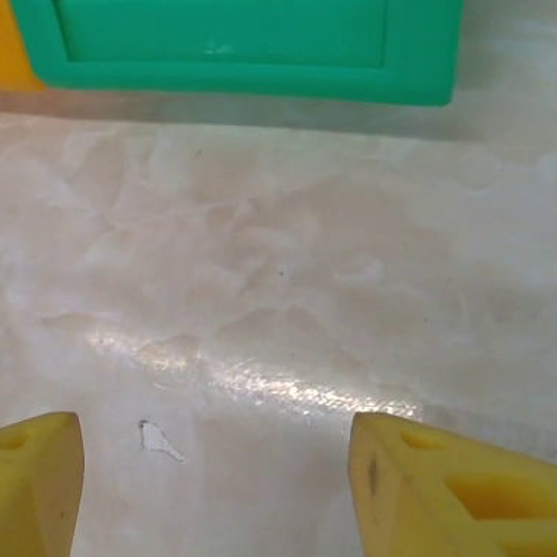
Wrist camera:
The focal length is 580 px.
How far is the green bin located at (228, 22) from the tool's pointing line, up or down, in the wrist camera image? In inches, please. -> up 2.2 inches
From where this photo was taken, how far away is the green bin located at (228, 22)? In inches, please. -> 5.6 inches
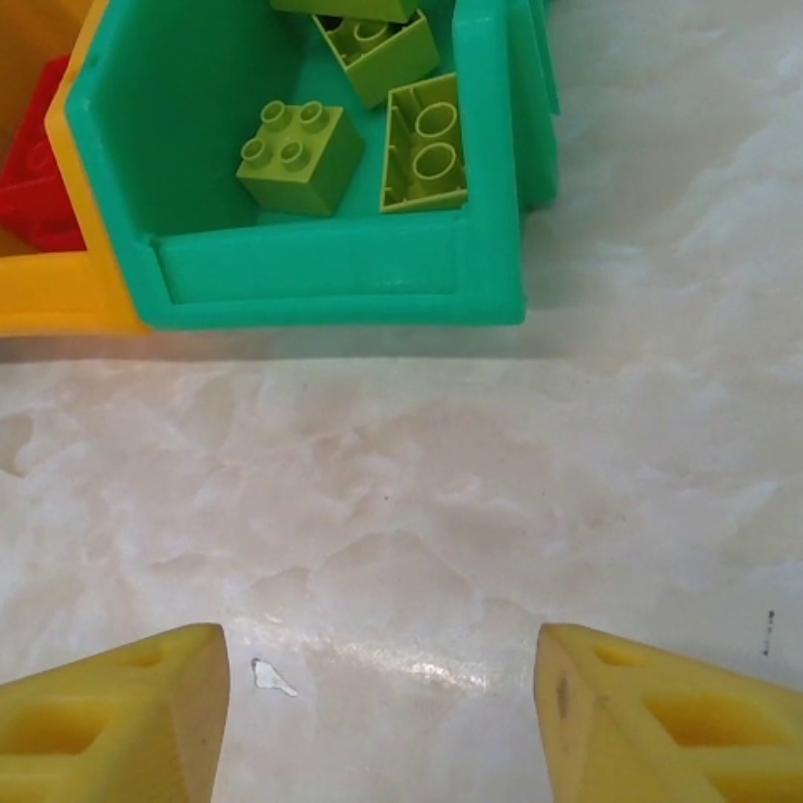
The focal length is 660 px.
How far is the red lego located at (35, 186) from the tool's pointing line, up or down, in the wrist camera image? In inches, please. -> up 1.7 inches
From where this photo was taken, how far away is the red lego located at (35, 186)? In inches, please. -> 9.1 inches
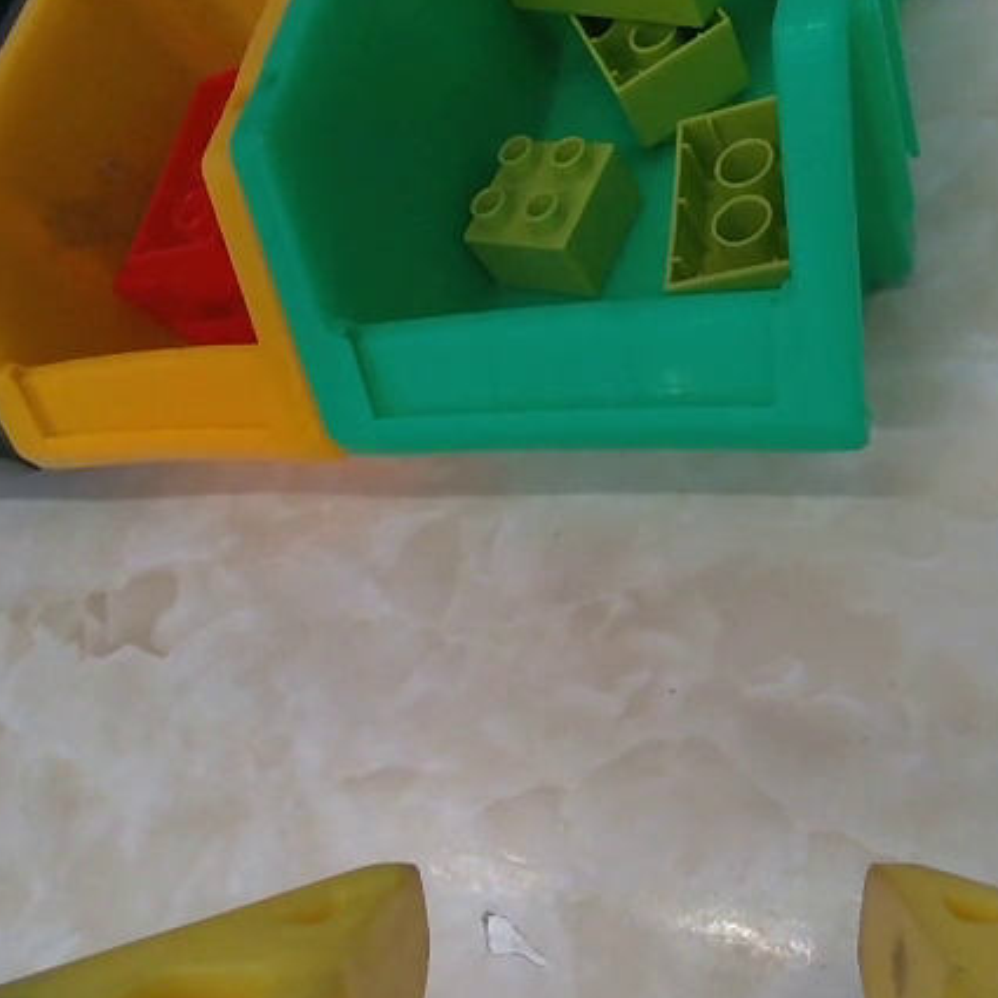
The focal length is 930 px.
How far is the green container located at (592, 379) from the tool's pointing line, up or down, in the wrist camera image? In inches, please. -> up 1.1 inches
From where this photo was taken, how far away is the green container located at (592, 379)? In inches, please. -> 7.0 inches
